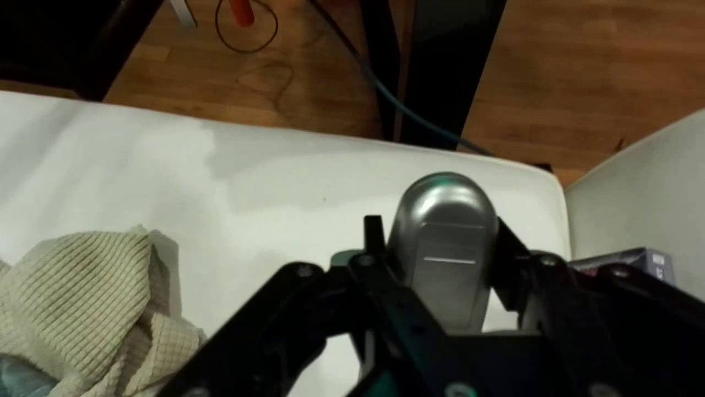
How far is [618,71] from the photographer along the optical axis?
1.151 m

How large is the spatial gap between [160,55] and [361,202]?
1.066 m

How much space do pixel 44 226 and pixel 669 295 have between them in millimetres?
518

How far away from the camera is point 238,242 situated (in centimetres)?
41.7

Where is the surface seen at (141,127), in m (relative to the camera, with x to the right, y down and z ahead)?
(-0.255, -0.087, 0.483)

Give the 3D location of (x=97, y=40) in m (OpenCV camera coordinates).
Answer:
(-0.697, -0.433, 1.097)

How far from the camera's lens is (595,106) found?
43.17 inches

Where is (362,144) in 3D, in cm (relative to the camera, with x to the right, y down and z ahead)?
(0.9, -6.6, 47.5)

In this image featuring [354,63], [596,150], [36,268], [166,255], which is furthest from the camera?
[354,63]

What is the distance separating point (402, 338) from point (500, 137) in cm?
106.0

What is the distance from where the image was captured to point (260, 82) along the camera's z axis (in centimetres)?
116.9

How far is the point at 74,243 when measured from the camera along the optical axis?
357mm

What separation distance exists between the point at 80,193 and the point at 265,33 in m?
0.954

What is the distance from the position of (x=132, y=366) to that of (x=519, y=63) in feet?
3.885

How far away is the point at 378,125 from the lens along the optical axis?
109.5cm

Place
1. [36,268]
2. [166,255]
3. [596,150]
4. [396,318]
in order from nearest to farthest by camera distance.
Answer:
[396,318]
[36,268]
[166,255]
[596,150]

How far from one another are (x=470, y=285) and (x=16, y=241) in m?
0.475

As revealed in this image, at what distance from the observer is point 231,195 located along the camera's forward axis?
439 millimetres

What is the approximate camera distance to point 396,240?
14.7 centimetres

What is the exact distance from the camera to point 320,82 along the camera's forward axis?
116.4 centimetres

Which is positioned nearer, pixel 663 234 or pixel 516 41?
pixel 663 234

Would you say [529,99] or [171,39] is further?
[171,39]

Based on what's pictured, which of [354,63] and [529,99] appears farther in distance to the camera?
[354,63]
